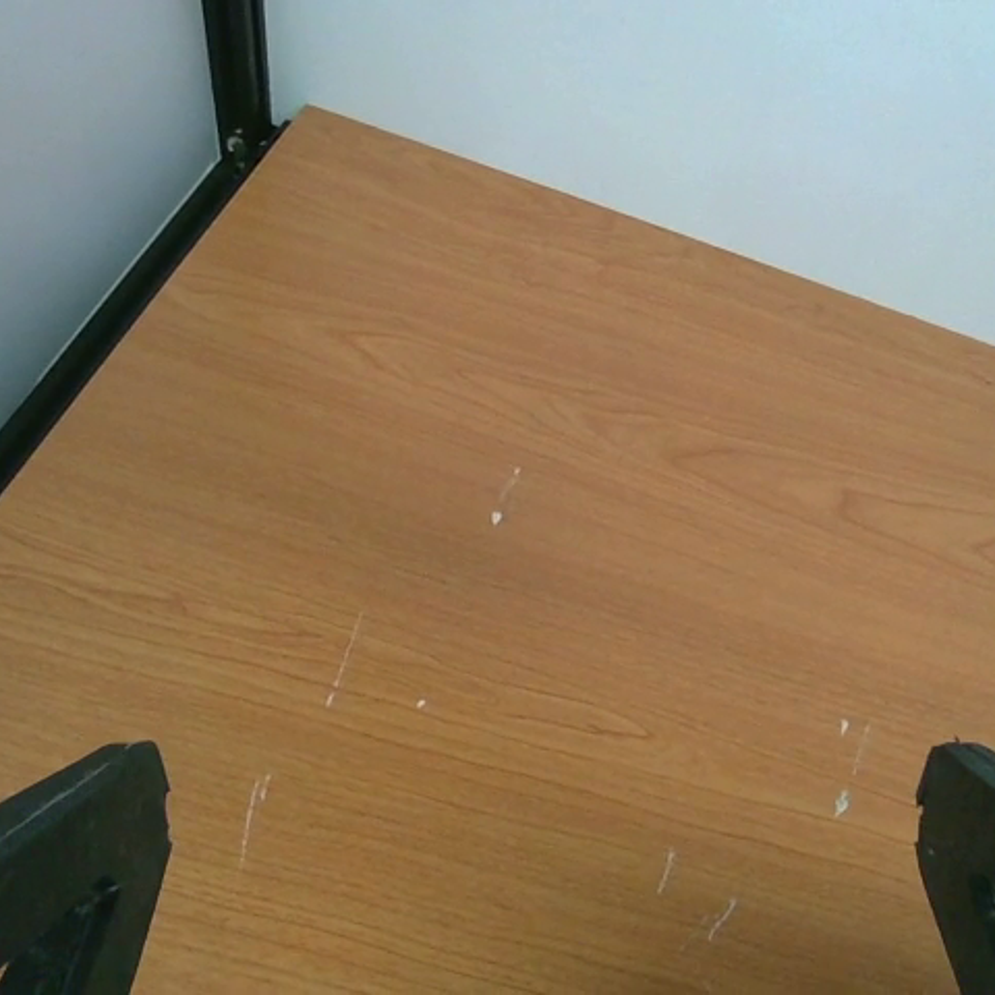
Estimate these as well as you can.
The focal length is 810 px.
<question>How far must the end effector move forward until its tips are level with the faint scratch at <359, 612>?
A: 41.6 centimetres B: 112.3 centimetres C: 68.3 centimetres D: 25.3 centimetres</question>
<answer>D</answer>
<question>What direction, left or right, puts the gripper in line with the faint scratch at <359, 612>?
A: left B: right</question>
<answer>A</answer>
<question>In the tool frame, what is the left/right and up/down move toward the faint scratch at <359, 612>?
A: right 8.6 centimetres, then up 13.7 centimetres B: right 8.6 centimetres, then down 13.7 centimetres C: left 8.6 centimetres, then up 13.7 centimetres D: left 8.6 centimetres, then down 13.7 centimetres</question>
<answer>D</answer>
